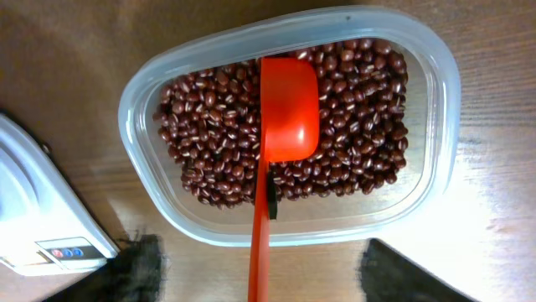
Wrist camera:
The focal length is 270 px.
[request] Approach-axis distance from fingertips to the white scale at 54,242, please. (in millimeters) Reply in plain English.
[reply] The gripper's remaining advance to be level with the white scale is 144mm.
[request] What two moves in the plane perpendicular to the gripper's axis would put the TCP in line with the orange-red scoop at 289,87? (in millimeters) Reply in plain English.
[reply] The in-plane displacement from the gripper axis to the orange-red scoop at 289,87 amounts to 11mm right and 44mm up.
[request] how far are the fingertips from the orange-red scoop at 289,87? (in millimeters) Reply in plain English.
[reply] Measured from the fingertips, the orange-red scoop at 289,87 is 74mm away.
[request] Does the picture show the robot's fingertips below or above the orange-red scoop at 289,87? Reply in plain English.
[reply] The robot's fingertips appear below the orange-red scoop at 289,87 in the picture.
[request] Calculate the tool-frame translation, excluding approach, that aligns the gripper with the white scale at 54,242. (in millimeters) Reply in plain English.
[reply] The alignment correction needed for the white scale at 54,242 in the gripper's frame is 223mm left and 135mm down.
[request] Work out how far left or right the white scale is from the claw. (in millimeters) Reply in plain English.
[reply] Measured left/right from the fingertips, the white scale sits 223mm left.
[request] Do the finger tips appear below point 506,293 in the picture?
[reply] No.
